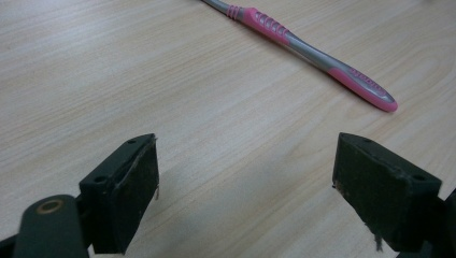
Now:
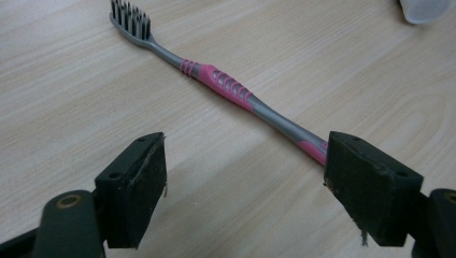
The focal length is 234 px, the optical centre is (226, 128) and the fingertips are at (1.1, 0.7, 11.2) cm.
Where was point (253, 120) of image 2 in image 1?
[287, 55]
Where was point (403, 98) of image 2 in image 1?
[418, 46]
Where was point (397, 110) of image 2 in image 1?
[412, 54]
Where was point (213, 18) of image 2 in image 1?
out of view
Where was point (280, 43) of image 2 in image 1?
[308, 1]
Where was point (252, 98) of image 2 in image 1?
[288, 34]
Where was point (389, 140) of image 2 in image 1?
[407, 76]
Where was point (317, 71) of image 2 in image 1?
[342, 23]
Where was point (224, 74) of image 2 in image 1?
[264, 15]
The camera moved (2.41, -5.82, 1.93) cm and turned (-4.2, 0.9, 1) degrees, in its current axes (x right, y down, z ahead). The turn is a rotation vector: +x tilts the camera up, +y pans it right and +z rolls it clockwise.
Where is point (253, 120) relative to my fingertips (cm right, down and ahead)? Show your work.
Same point in image 1: (287, 55)
Lens distortion: small
Corrected for the turn = (287, 55) rotated by (4.2, -0.9, -1) degrees = (283, 35)
Disparity in y = 35 - 120 = -85 px
Pixels from centre = 35 - 128 = -93 px
Depth = (focal length * move down - pixels from centre * move ahead) / disparity = (234 * (-5.82) - (-93) * 1.93) / (-85) = (-1361.88 - (-179.49)) / (-85) = -1182.39 / (-85) = 13.9 cm
Right of the camera = (x - centre x) * depth / focal length = (253 - 226) * 13.9 / 234 = 1.6 cm
Down from the camera = (y - centre y) * depth / focal length = (120 - 128) * 13.9 / 234 = -0.5 cm
Offset = (right, down, depth) - fingertips = (1.6, -0.5, 13.9) - (1.1, 0.7, 11.2) = (0.5, -1.2, 2.7) cm
Between the fingers? no
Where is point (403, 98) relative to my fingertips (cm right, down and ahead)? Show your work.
Same point in image 1: (418, 46)
Lens distortion: small
Corrected for the turn = (418, 46) rotated by (4.2, -0.9, -1) degrees = (416, 24)
Disparity in y = 24 - 98 = -74 px
Pixels from centre = 24 - 128 = -104 px
Depth = (focal length * move down - pixels from centre * move ahead) / disparity = (234 * (-5.82) - (-104) * 1.93) / (-74) = (-1361.88 - (-200.72)) / (-74) = -1161.16 / (-74) = 15.7 cm
Right of the camera = (x - centre x) * depth / focal length = (403 - 226) * 15.7 / 234 = 11.9 cm
Down from the camera = (y - centre y) * depth / focal length = (98 - 128) * 15.7 / 234 = -2.0 cm
Offset = (right, down, depth) - fingertips = (11.9, -2.0, 15.7) - (1.1, 0.7, 11.2) = (10.8, -2.7, 4.5) cm
Between the fingers? no
